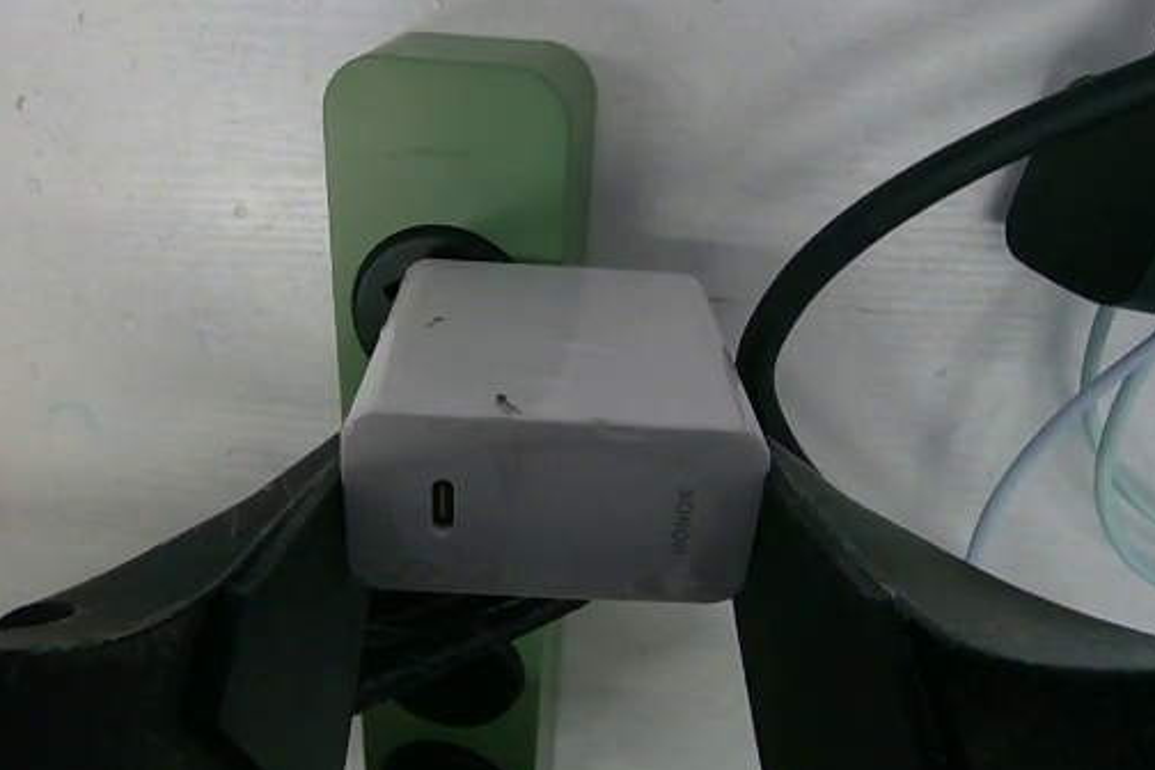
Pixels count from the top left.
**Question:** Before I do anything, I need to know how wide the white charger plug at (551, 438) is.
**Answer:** 5.3 cm

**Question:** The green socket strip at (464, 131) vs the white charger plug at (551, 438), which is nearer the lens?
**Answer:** The white charger plug

